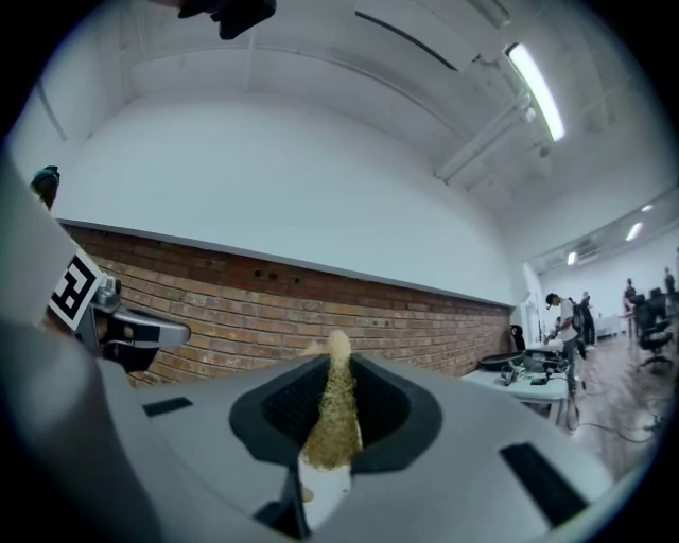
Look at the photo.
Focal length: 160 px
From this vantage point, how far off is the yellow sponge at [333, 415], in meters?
about 0.082 m
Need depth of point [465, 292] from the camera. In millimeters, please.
about 1089 mm
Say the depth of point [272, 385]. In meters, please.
about 0.062 m
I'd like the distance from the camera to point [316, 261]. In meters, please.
about 0.689 m
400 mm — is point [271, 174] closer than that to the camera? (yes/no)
no
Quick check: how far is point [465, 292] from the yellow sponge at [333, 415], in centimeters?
about 141.8 cm
